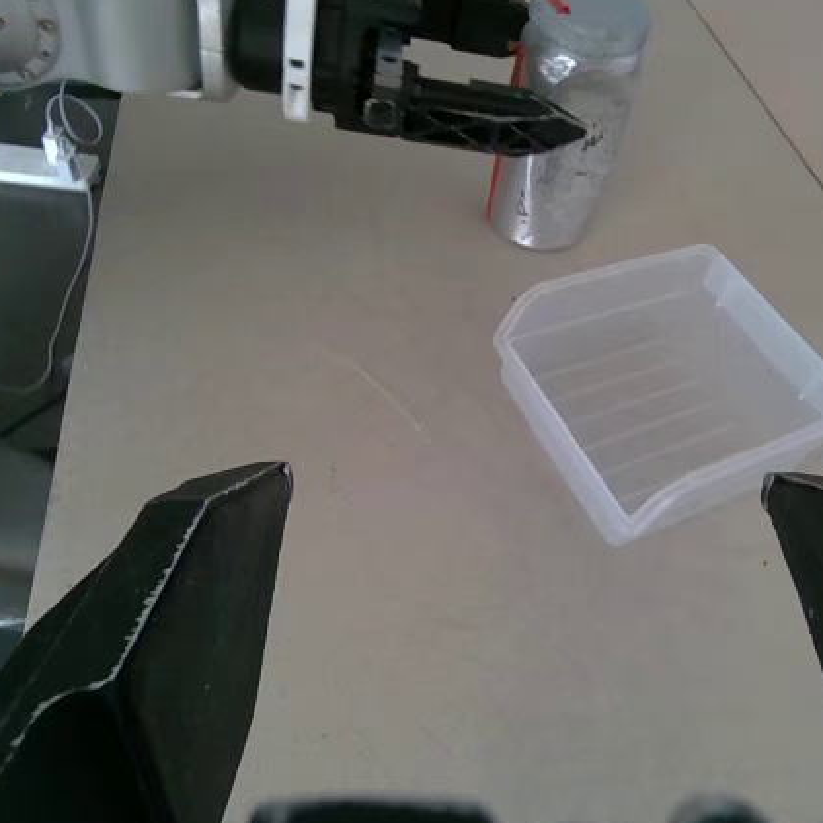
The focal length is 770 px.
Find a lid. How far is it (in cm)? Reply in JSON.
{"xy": [591, 16], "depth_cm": 30.8}
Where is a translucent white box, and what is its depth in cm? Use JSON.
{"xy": [666, 387], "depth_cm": 34.1}
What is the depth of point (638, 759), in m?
0.244
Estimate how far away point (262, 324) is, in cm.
33.2
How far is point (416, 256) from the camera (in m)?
0.372
